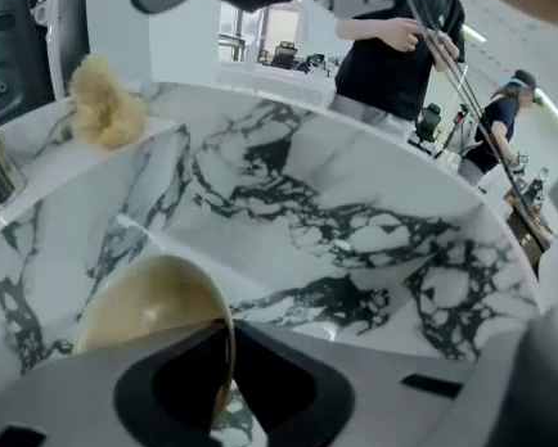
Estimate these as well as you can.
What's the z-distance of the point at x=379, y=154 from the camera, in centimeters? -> 16.3cm.
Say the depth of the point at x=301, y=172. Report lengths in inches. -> 7.8in.
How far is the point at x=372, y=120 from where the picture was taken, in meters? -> 0.613m.
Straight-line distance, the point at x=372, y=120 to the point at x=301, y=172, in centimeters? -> 59.2cm.
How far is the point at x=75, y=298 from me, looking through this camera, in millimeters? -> 114mm.
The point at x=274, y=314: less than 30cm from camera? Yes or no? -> Yes.
